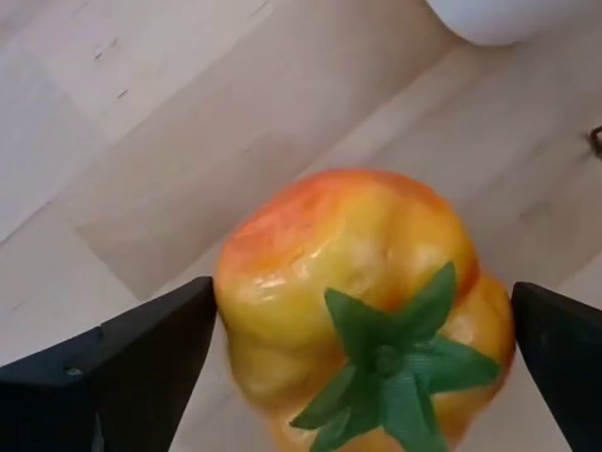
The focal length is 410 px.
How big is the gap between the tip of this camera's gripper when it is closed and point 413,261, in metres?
0.029

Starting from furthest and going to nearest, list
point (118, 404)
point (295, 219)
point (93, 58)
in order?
point (93, 58) > point (295, 219) > point (118, 404)

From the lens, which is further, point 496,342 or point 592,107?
point 592,107

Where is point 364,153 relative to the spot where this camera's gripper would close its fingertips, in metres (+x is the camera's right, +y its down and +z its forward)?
(0.007, -0.045, 0.029)

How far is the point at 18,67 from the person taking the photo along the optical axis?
13.0 centimetres

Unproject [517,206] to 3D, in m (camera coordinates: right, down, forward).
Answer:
(0.078, -0.007, 0.142)

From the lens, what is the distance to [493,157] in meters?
0.140

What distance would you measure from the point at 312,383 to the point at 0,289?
115mm

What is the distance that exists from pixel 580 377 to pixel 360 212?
0.171 ft

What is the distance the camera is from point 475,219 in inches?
5.59

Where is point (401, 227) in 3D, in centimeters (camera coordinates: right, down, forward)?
(2.2, 0.0, 8.6)

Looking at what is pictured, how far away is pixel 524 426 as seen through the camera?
15.2 centimetres

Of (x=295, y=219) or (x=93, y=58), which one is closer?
(x=295, y=219)

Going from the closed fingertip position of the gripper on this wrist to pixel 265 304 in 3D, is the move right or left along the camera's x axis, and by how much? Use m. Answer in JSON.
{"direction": "left", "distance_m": 0.022}

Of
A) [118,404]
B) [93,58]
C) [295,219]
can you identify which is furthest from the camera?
[93,58]

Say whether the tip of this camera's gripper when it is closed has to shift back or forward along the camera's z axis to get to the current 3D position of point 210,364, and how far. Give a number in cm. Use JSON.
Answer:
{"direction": "forward", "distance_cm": 3.5}

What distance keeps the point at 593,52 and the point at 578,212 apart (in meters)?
0.056

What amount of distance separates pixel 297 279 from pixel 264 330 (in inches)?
0.53

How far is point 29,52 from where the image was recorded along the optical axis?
0.427ft

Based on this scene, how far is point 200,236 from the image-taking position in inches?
5.46

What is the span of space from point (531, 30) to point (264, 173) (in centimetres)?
9.7

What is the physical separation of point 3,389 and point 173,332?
41 mm

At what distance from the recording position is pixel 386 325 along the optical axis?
83 mm

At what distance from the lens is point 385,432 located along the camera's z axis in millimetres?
86

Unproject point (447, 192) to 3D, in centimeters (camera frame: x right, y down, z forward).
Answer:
(5.1, -1.2, 14.0)

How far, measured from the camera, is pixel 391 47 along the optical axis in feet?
0.442
